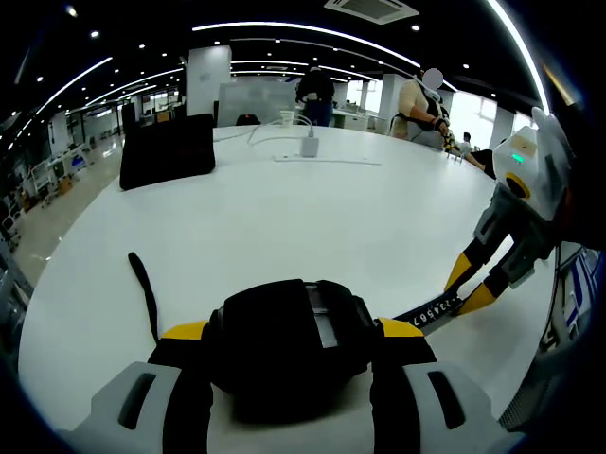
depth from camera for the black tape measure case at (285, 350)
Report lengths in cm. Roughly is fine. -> 7 centimetres.
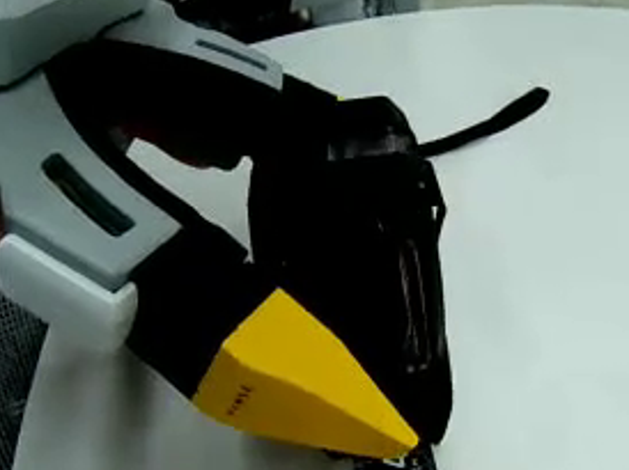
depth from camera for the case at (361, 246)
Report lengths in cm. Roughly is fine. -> 11 centimetres.
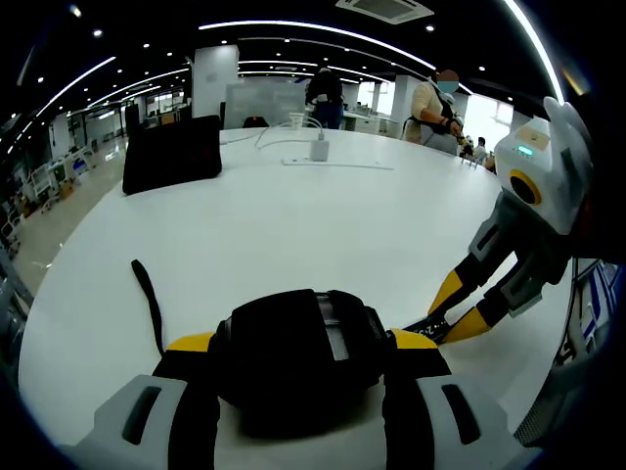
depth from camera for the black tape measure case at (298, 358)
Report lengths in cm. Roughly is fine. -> 7 centimetres.
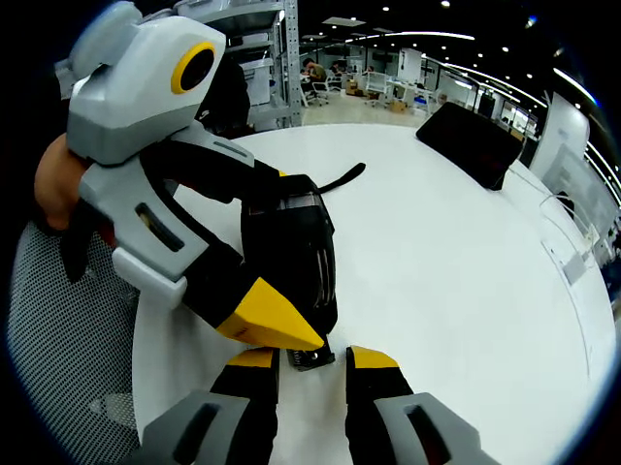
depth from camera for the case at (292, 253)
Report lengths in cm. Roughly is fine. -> 9 centimetres.
